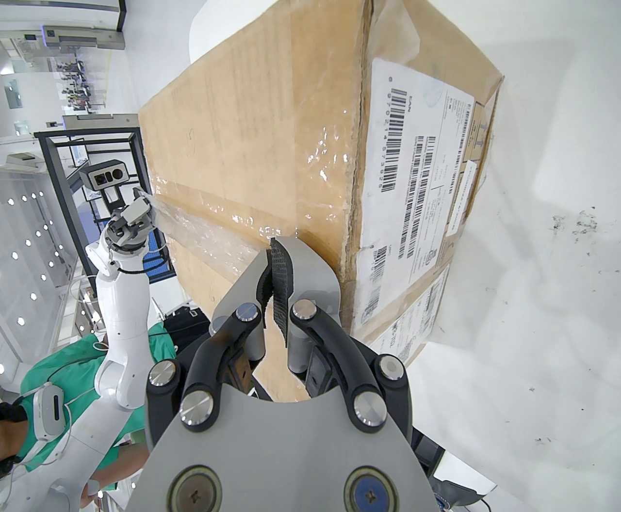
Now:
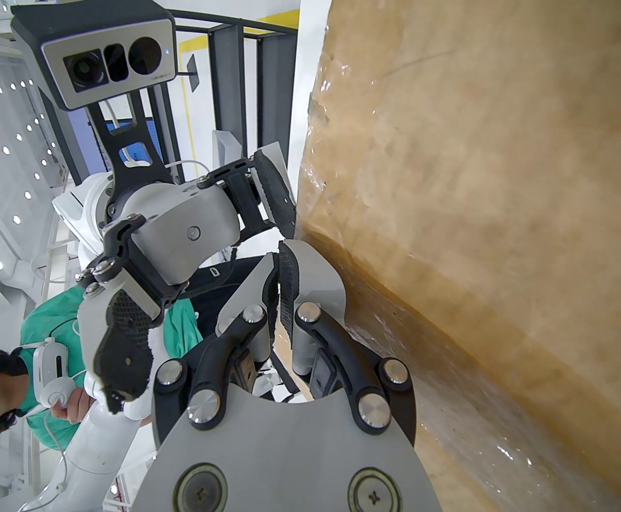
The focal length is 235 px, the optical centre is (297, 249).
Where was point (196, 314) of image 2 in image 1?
[175, 347]
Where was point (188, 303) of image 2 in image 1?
[169, 338]
